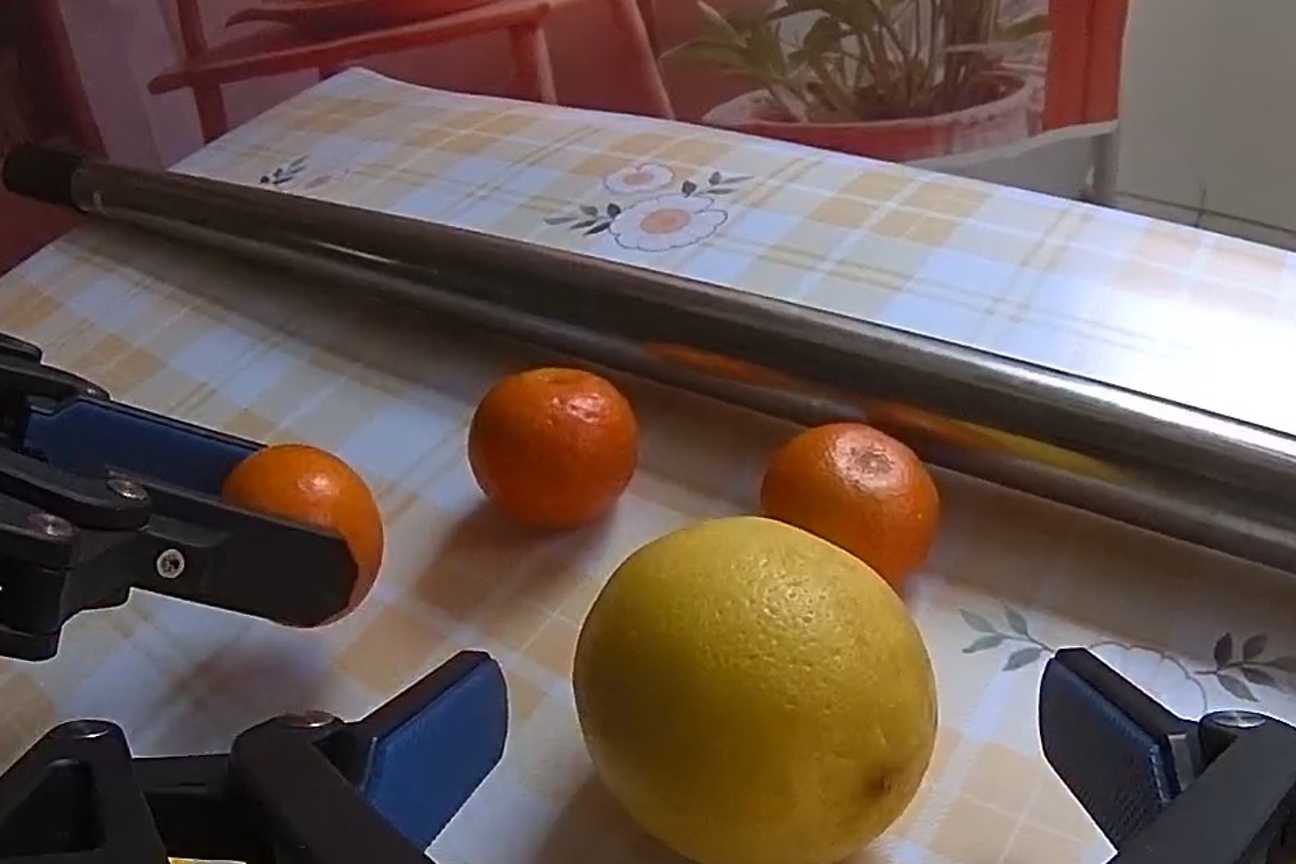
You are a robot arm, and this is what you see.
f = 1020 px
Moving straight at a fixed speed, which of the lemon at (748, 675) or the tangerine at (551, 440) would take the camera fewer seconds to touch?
The lemon

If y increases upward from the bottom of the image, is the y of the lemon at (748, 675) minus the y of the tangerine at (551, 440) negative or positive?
Negative

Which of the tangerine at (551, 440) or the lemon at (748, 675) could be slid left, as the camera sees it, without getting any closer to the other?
The tangerine

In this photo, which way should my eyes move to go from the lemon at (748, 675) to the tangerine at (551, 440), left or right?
Left

